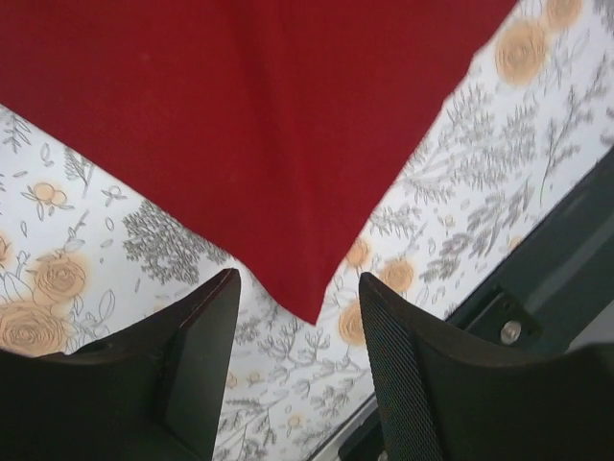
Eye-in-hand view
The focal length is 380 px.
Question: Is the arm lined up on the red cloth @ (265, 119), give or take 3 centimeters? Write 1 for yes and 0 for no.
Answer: 1

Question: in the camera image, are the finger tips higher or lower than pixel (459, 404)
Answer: Higher.

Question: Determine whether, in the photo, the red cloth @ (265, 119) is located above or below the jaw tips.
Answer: Above.

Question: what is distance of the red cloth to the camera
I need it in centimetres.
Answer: 22.1 centimeters.

